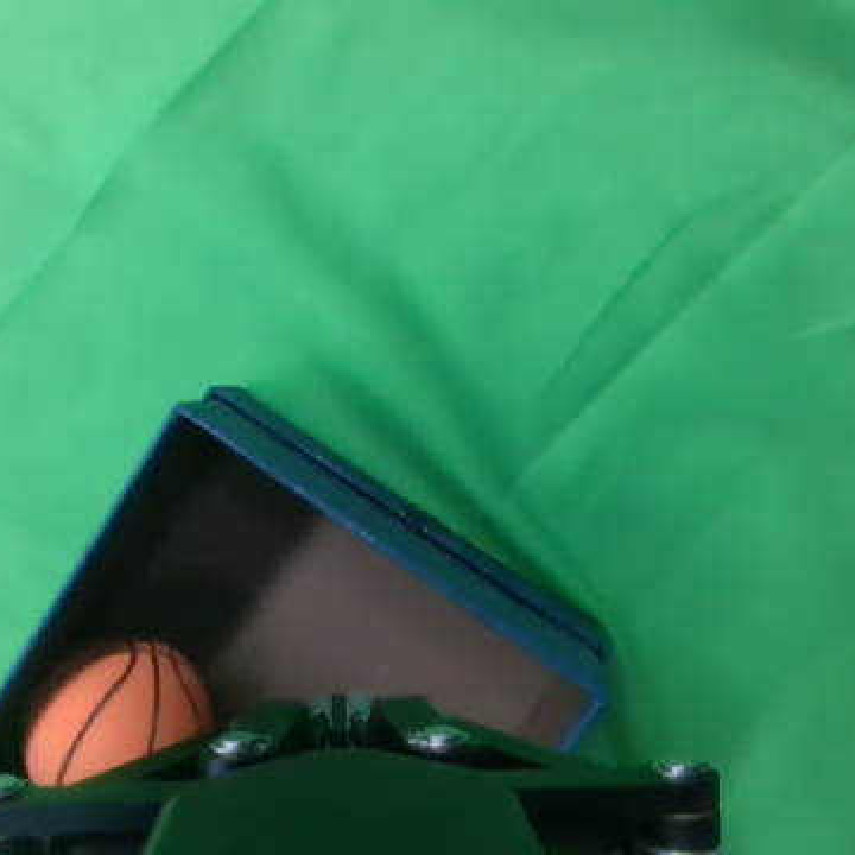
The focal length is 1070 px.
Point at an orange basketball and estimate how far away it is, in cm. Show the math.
Location: (117, 711)
Endpoints: (24, 737), (197, 672)
Span in the image = sqrt((197 - 24)^2 + (737 - 672)^2) = 185 px
Physical span ≈ 5.6 cm
Depth = focal length * physical span / span in the image = 1070 * 5.6 / 185 = 32.4 cm
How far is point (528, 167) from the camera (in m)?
0.37
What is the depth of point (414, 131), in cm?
37.1
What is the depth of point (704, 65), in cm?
35.8
